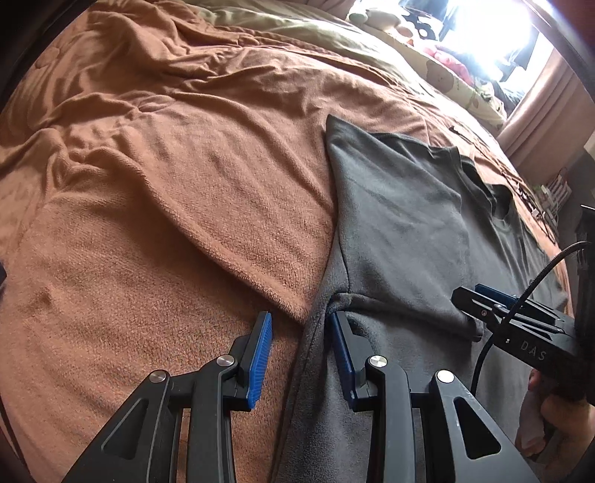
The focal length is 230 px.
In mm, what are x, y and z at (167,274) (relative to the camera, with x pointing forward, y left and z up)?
(113, 73, -9)

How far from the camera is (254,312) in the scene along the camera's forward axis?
0.12m

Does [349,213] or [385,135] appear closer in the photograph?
[349,213]

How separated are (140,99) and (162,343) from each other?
31.1cm

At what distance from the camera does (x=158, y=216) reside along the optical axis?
0.13m

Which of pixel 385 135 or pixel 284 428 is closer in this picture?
pixel 284 428

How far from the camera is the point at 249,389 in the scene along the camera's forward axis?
0.07 meters

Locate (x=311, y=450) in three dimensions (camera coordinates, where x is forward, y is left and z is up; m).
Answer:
(0.083, -0.006, -0.093)

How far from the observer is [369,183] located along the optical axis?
190 millimetres

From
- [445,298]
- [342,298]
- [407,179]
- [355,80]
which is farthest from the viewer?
[355,80]

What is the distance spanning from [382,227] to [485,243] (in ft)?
0.61

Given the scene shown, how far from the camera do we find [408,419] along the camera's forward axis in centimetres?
4.9

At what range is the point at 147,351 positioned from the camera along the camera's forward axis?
89 mm

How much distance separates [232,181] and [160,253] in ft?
0.26

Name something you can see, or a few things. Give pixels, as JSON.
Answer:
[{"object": "rumpled orange-brown blanket", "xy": [156, 178]}]

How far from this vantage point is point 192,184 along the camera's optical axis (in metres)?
0.15

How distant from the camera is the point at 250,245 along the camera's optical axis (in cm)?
13.9

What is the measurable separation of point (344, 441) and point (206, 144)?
24.3 cm
